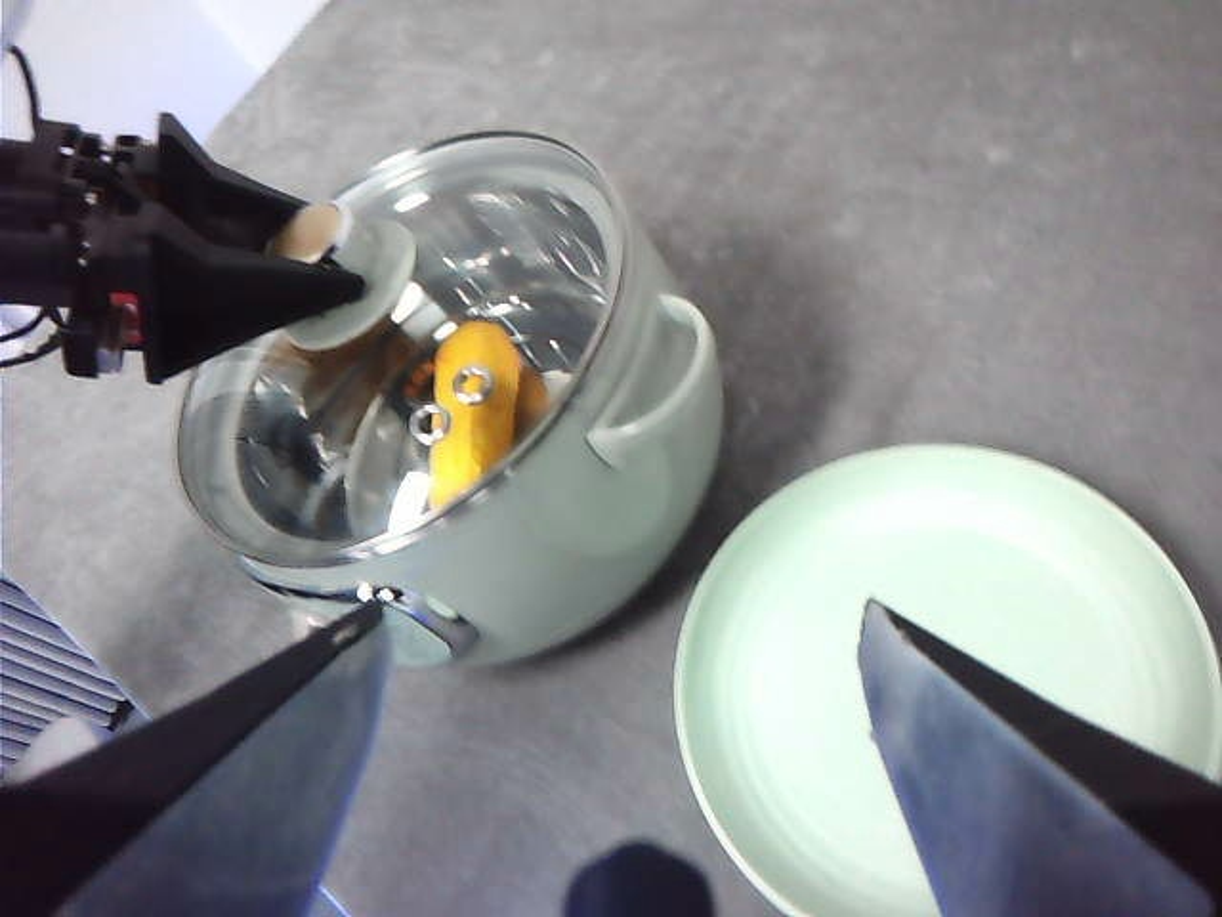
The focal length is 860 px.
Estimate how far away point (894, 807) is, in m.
0.338
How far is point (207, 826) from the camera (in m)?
0.082
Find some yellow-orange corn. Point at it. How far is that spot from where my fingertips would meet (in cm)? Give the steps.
Where the fingertips would meet: at (625, 622), depth ≈ 13.4 cm
Yellow-orange corn: at (472, 405), depth ≈ 42.4 cm
Forward = object depth − fingertip depth = 42.4 − 13.4 = 29.0 cm
Right of the fingertips ≈ -7.6 cm
Down from the fingertips ≈ -5.1 cm
Total distance = √(forward² + right² + down²) = √(29.0² + (-7.6)² + (-5.1)²) = 30.4 cm
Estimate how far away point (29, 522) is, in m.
0.718
